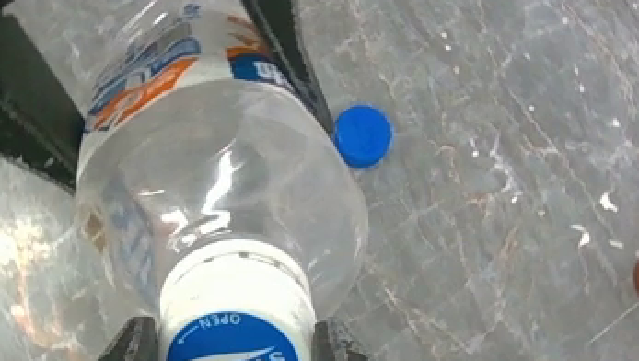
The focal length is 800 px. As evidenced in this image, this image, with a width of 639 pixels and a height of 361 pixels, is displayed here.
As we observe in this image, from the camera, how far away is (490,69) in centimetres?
44.4

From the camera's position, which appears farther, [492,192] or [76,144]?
[492,192]

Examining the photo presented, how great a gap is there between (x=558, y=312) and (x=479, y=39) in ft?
0.497

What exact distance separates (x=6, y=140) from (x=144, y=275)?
0.161 ft

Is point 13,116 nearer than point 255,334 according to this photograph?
No

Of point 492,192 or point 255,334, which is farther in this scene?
point 492,192

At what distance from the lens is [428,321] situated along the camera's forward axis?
0.396 m

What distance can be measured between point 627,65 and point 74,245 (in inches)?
12.38

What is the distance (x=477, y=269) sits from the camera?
0.409m

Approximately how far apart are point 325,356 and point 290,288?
0.073 ft

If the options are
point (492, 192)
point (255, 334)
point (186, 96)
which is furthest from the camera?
point (492, 192)

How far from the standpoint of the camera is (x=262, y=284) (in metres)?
0.145

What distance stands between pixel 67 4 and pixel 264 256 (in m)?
0.298

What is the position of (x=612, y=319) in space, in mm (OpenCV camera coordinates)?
(149, 72, 416)

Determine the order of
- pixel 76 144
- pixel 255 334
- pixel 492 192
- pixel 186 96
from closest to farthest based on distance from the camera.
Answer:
pixel 255 334, pixel 186 96, pixel 76 144, pixel 492 192

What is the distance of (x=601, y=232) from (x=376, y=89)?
0.139 m

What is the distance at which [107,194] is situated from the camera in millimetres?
182

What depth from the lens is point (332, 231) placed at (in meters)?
0.186

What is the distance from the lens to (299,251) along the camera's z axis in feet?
0.576

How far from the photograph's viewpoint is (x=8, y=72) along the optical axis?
19.3 cm

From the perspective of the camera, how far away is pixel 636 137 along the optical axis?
450 millimetres

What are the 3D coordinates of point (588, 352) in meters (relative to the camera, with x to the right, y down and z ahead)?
(0.134, 0.087, 0.408)

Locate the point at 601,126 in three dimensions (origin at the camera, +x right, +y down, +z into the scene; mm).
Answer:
(151, -28, 448)
